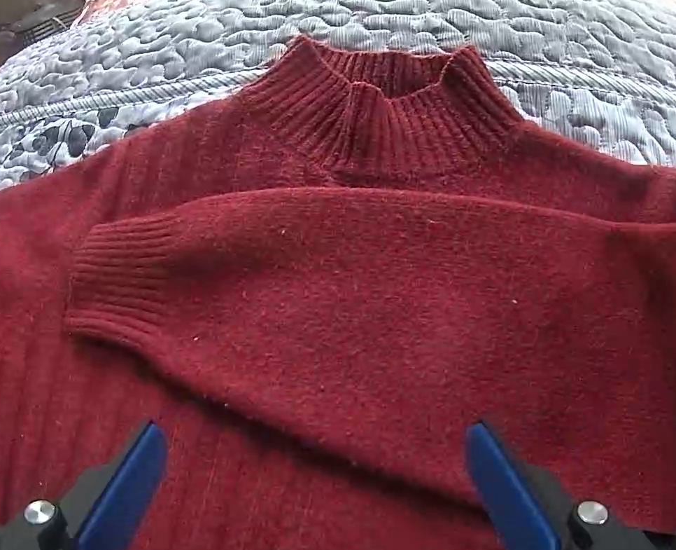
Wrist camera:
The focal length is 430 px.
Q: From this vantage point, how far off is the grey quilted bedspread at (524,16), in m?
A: Approximately 0.231 metres.
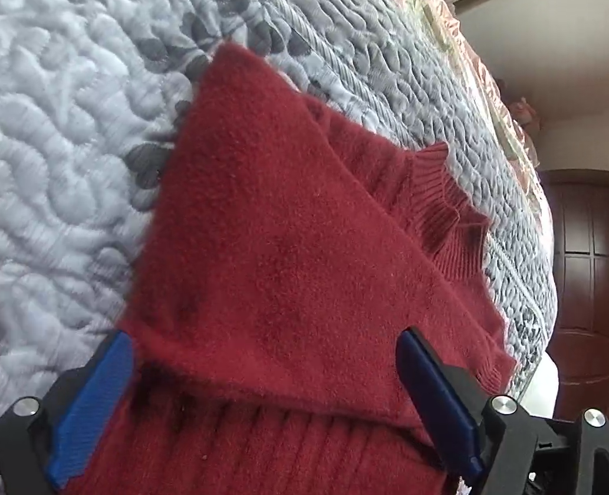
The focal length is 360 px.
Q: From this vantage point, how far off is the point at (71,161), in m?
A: Approximately 0.127 metres.
